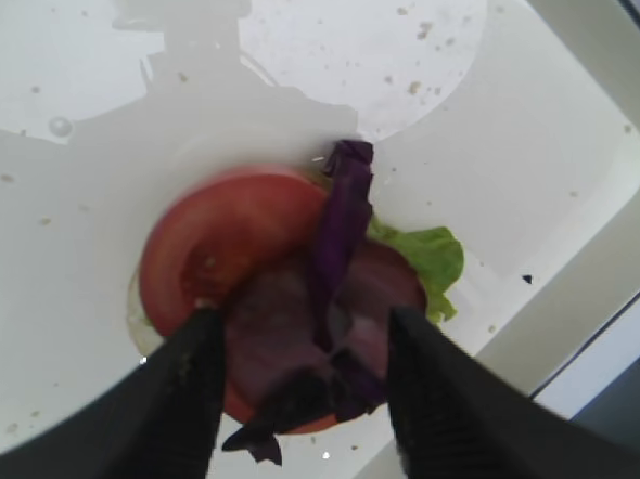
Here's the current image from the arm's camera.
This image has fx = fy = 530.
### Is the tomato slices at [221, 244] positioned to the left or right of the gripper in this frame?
left

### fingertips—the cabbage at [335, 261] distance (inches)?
1.0 inches

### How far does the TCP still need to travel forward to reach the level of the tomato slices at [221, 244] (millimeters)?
28 millimeters

